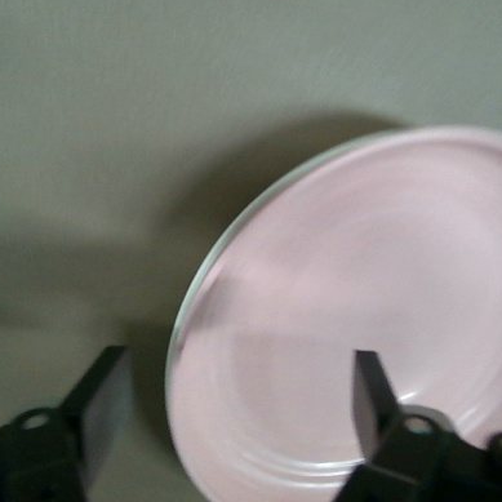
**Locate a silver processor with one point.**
no silver processor in view

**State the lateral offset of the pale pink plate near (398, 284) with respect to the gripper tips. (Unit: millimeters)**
66 right

